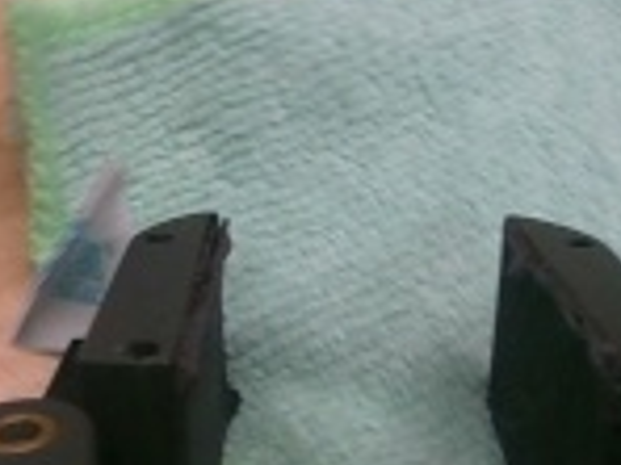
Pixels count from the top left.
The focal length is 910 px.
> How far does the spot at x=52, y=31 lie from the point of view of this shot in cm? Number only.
12.2
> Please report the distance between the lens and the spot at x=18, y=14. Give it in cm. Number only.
12.5
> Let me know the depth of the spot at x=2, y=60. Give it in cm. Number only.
12.7
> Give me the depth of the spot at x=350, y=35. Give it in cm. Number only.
14.1
